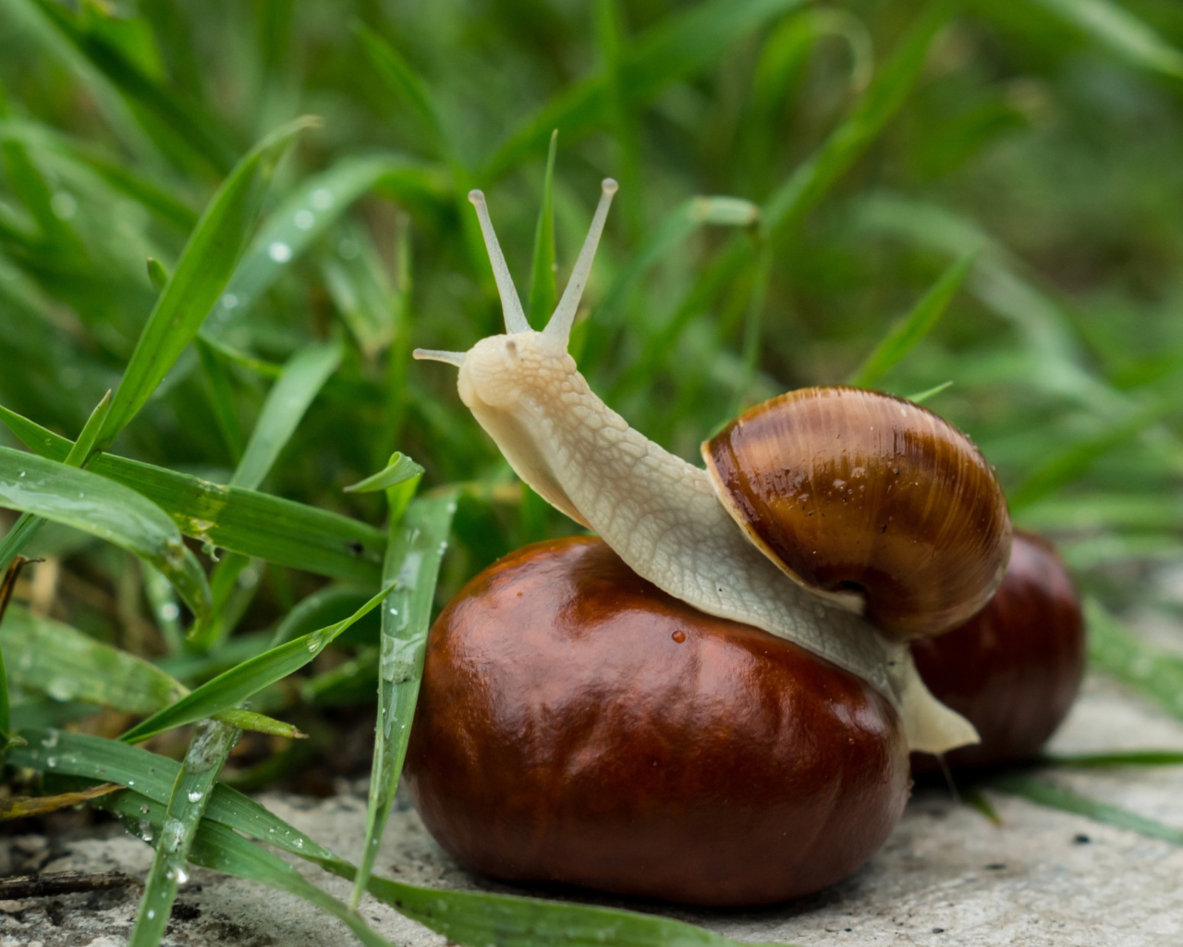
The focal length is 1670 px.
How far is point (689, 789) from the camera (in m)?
0.104
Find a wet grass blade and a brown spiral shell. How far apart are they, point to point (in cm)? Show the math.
Wet grass blade: at (404, 652), depth ≈ 10.8 cm
Brown spiral shell: at (869, 503), depth ≈ 10.7 cm
Difference across the image ≈ 3.1 cm
Depth difference = 10.8 - 10.7 = 0.1 cm
Straight-line distance = √(difference across the image² + depth difference²) = √(3.1² + 0.1²) = 3.1 cm
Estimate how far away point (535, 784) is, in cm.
10.4
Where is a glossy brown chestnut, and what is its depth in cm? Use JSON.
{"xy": [643, 740], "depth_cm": 10.4}
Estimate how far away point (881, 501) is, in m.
0.107
